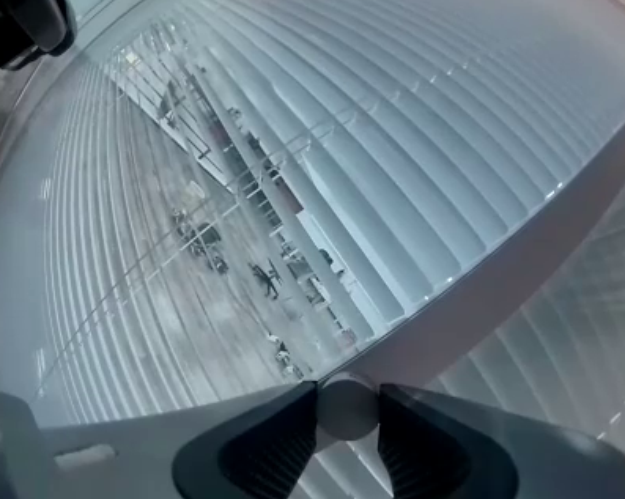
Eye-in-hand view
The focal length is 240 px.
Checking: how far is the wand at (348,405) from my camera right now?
Approximately 9 cm.
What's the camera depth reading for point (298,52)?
Approximately 25 cm.
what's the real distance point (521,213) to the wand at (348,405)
Approximately 19 cm.
